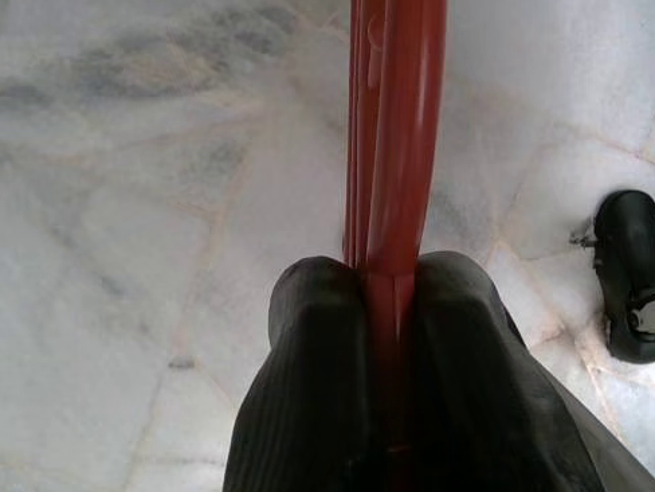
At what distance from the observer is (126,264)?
666 mm

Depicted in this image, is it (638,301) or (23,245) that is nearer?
(638,301)

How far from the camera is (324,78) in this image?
2.022 ft

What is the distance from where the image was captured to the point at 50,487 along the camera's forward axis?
708 millimetres

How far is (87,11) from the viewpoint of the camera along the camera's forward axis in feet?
2.078

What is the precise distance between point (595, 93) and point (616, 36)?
63mm

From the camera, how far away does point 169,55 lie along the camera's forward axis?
0.630m

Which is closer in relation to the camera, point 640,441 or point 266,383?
point 266,383

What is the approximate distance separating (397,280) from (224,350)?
617 mm

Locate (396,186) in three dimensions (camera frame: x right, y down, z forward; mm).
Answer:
(9, -8, 72)

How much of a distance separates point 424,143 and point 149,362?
26.31 inches

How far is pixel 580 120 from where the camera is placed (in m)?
0.590

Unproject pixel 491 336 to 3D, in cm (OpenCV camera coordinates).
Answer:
(2.0, 1.1, 6.6)

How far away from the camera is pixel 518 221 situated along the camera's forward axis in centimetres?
60.9

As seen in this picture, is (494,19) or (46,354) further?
(46,354)

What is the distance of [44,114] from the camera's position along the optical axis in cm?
65.3

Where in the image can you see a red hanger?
[397,85]

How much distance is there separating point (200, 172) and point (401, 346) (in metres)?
0.599
